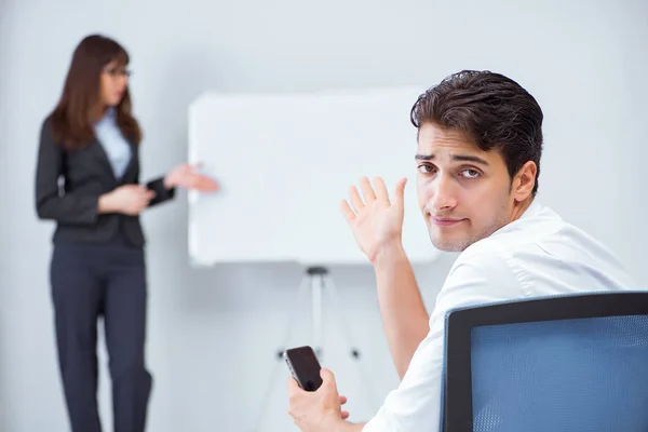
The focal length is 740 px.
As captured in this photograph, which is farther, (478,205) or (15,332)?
(15,332)

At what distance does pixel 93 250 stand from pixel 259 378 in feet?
3.64

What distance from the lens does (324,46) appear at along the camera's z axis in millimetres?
3541

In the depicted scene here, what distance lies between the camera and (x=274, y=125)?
130 inches

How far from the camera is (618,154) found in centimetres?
356

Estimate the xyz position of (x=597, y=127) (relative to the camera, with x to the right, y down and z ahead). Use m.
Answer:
(1.31, -0.42, 3.55)

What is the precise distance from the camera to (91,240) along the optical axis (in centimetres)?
291

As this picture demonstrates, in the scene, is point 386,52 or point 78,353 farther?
point 386,52

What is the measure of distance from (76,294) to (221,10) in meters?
1.53

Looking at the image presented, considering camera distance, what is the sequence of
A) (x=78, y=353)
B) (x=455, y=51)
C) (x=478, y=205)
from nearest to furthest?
(x=478, y=205)
(x=78, y=353)
(x=455, y=51)

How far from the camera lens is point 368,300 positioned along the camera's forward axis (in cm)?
357

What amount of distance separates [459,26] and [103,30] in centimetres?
171

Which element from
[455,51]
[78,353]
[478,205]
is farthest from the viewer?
[455,51]

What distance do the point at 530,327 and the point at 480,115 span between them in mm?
421

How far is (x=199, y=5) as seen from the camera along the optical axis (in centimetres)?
354

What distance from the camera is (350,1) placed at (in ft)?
11.6

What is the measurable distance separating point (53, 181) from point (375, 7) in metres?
1.69

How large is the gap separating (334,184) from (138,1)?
1317 mm

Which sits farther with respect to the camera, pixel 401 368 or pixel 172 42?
pixel 172 42

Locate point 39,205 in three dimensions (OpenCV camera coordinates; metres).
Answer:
(-1.15, -0.04, 2.99)

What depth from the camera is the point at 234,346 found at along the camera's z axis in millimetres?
3586

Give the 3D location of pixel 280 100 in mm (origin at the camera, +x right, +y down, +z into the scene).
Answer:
(-196, -516, 3316)

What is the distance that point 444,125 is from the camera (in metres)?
1.15
